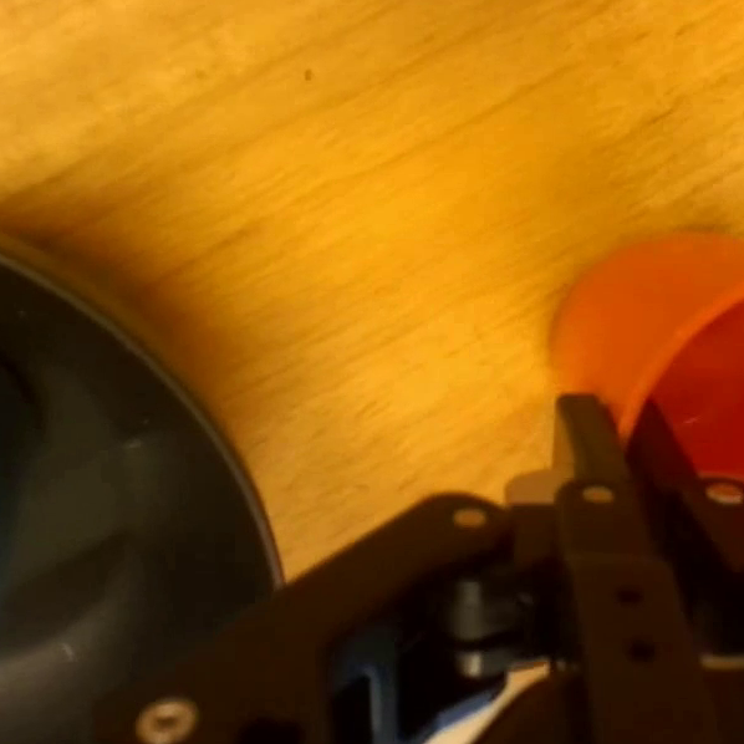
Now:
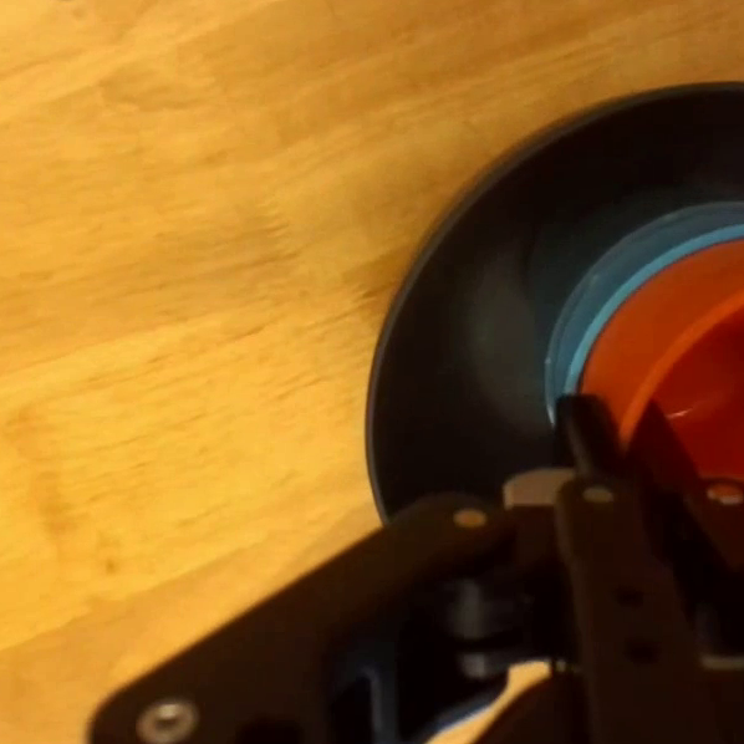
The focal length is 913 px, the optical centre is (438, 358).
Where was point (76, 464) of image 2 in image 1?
out of view
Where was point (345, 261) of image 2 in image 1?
out of view
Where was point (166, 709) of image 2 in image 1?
on the gripper
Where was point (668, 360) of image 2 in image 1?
moved
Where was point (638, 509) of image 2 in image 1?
on the gripper
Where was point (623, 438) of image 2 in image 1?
on the gripper
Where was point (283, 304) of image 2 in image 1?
out of view
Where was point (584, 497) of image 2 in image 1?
on the gripper
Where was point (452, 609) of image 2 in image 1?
on the gripper
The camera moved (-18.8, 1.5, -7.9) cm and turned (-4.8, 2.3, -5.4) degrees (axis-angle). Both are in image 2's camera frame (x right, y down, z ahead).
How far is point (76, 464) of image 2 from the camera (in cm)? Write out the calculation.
Same point in image 1: out of view, so can't triangulate
Depth by eye ≈ 29.1 cm
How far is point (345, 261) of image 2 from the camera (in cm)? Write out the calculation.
Same point in image 1: out of view, so can't triangulate
Depth by eye ≈ 27.7 cm
